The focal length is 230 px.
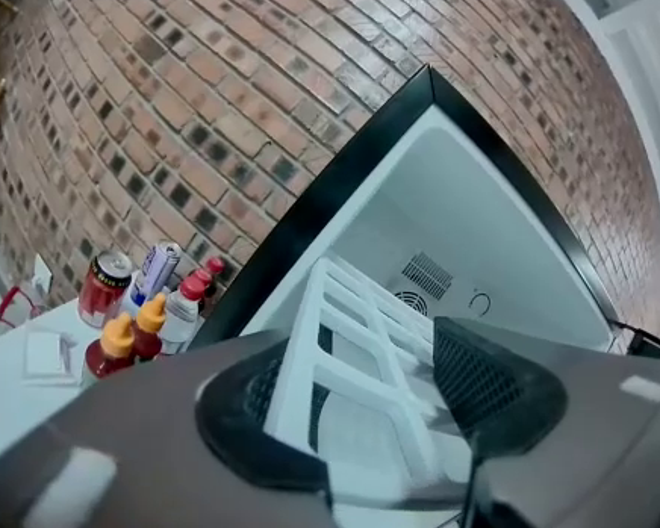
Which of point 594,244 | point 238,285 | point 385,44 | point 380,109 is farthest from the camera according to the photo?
point 594,244

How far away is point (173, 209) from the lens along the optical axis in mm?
452

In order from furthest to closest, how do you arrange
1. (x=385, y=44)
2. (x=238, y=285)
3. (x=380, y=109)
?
(x=385, y=44)
(x=238, y=285)
(x=380, y=109)

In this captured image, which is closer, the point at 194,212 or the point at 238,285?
the point at 238,285

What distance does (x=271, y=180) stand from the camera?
0.44 m

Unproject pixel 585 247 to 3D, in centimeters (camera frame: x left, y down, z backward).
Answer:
(-89.4, -0.6, -50.9)

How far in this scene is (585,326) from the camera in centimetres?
16.7

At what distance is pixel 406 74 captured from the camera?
0.37m

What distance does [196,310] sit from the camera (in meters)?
0.32

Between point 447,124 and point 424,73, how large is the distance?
3.7cm

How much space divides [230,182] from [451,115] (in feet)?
1.44

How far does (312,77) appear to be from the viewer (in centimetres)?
37.9

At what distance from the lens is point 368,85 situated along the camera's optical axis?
383 mm

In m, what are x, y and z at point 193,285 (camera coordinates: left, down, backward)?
(0.183, 0.033, -0.302)

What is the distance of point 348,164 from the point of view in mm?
117

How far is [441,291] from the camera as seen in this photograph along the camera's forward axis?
0.36 meters

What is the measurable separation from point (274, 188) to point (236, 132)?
14.1 cm

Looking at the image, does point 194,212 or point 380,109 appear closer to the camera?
point 380,109

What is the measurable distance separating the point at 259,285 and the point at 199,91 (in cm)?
50.3

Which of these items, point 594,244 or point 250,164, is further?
point 594,244

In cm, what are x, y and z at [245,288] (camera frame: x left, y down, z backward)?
(4.8, 1.5, -13.5)

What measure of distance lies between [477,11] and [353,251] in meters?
0.76

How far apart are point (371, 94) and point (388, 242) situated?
0.33m
